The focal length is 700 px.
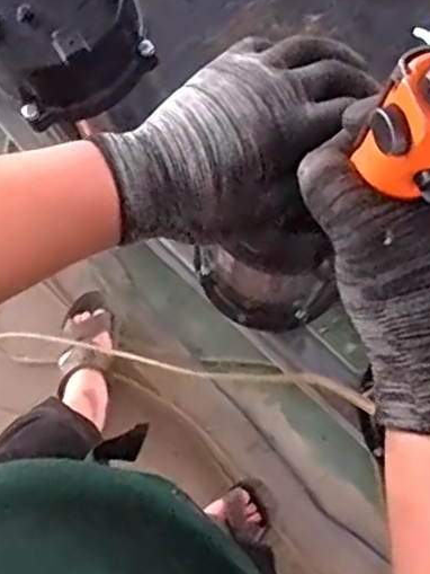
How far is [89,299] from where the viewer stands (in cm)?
143.9

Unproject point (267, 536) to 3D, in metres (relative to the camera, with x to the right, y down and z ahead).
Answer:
(0.101, 0.475, 1.381)

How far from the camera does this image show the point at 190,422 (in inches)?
58.37

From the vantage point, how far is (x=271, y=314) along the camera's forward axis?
641mm

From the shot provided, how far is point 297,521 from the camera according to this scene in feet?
4.497

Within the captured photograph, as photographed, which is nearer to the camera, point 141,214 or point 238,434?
point 141,214

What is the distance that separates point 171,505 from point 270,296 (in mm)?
268

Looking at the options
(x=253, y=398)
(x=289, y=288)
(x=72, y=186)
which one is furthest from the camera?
(x=253, y=398)

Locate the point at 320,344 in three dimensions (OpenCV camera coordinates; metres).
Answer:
(0.097, 0.052, 0.646)

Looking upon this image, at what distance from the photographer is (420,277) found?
295mm

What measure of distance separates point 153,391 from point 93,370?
0.560 feet

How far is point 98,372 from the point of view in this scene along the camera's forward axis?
1378 millimetres

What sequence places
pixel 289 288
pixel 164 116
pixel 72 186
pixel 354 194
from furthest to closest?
pixel 289 288 > pixel 164 116 > pixel 72 186 > pixel 354 194

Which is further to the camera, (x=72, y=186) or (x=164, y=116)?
(x=164, y=116)

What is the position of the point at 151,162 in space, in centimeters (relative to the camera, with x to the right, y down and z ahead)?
(-3.5, -6.8, 38.0)

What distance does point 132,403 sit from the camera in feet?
4.910

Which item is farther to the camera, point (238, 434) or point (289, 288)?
point (238, 434)

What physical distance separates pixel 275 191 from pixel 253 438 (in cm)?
111.6

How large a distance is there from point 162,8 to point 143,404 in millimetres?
933

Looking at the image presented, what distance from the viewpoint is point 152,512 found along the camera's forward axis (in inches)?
14.90

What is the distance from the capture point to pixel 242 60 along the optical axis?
40.8 cm

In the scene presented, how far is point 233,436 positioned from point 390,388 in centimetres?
116.6

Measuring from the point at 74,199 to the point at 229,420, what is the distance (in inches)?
45.61
